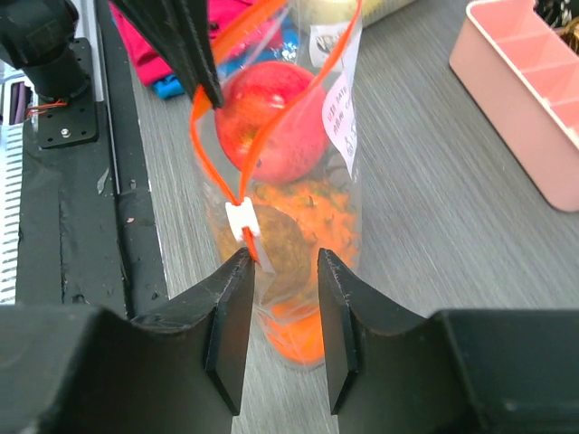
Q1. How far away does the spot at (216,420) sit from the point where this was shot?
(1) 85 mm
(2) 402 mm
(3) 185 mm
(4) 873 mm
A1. 1

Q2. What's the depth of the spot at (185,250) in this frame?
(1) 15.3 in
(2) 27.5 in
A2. 1

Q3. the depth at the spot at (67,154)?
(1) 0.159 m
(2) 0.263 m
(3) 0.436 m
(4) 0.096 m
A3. 3

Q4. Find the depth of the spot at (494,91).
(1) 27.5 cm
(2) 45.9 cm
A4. 2

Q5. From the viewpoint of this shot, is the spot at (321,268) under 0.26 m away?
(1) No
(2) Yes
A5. 2

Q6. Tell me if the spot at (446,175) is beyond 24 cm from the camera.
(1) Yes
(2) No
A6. 1

